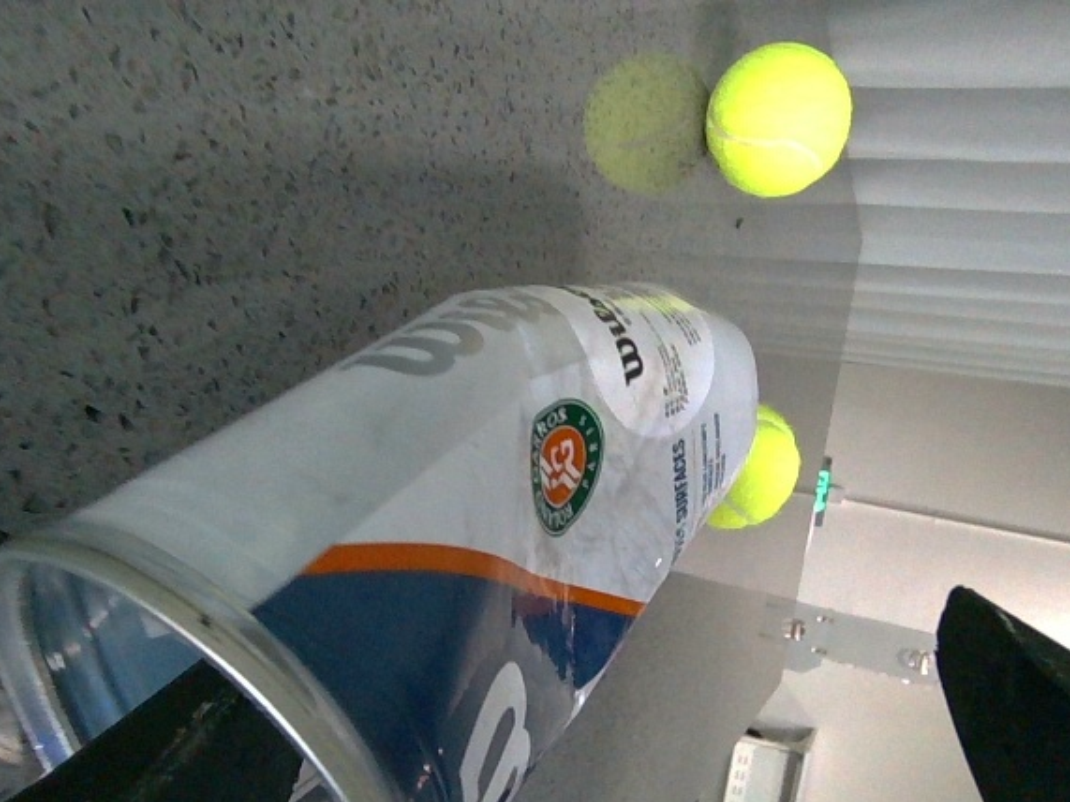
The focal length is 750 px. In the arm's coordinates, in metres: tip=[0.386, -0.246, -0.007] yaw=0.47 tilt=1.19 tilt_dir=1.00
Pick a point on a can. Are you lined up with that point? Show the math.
Can: pixel (416, 551)
Spot straight below the gripper: (489, 601)
Gap right in the picture ≈ -0.015 m
Gap up in the picture ≈ 0.009 m
Picture right, in the arm's axes = (cos(yaw), sin(yaw)) = (cos(0.47), sin(0.47)) = (0.892, 0.453)
Picture up, in the arm's axes = (-sin(yaw), cos(yaw)) = (-0.453, 0.892)
Move = gap right * picture right + gap up * picture up = -0.015 * (0.892, 0.453) + 0.009 * (-0.453, 0.892) = (-0.017, 0.001) m
New position = tip + move = (0.386, -0.246) + (-0.017, 0.001) = (0.369, -0.245) m
Length of the move = sqrt((-0.017)^2 + 0.001^2) = 0.017 m
Lined up (within 0.02 m)? 0.017 < 0.02, so yes
